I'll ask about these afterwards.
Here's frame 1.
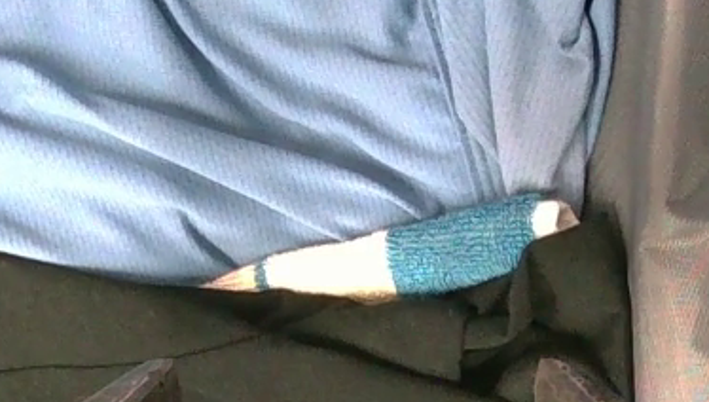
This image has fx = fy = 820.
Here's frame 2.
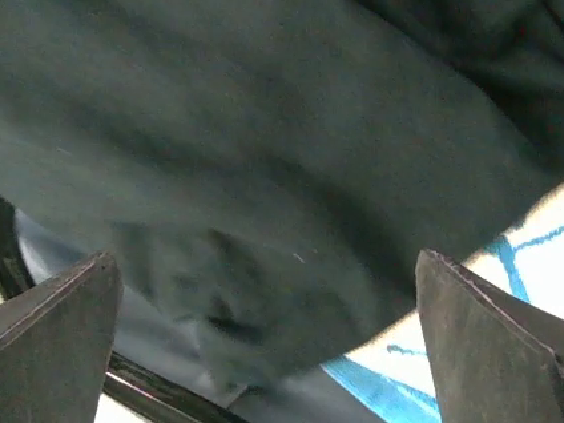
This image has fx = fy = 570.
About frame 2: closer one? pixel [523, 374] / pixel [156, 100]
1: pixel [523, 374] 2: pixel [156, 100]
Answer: 1
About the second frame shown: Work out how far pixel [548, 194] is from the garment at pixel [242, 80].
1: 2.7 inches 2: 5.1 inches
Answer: 2
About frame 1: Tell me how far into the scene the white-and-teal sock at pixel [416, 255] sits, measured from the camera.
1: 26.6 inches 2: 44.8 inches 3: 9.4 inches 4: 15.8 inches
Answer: 3
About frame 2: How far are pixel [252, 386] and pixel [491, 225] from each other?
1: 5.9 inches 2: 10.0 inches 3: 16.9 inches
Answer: 1
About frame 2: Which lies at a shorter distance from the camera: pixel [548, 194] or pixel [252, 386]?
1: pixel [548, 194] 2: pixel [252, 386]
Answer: 1
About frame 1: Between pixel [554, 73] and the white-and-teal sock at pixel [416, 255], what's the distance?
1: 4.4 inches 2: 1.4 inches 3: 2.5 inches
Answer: 3
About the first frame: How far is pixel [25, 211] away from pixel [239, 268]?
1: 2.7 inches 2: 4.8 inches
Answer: 1
